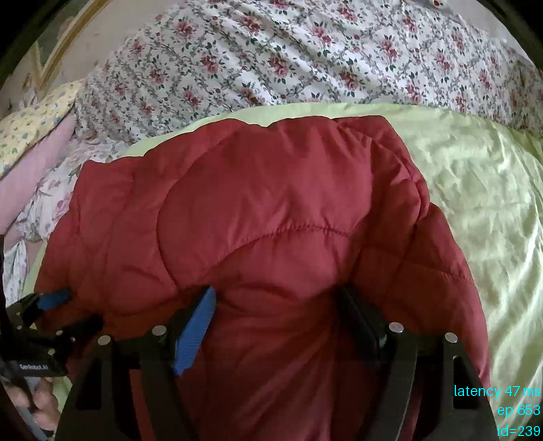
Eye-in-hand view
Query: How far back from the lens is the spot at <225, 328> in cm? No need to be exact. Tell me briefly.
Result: That's 10 cm.
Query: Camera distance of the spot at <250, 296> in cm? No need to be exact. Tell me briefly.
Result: Close to 10 cm.
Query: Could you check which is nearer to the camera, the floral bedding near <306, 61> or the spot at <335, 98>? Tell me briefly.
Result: I'd say the floral bedding near <306, 61>.
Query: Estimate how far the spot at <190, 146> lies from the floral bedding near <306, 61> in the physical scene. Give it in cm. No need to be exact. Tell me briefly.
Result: Just about 31 cm.
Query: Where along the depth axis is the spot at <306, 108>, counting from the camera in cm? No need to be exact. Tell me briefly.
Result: Somewhere near 35 cm.
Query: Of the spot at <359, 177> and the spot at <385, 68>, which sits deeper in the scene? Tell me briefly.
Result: The spot at <385, 68> is the farther one.
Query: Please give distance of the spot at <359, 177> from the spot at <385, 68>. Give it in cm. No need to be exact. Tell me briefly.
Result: About 38 cm, straight-line.
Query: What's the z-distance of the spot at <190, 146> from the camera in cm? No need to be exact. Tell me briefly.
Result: Its depth is about 17 cm.
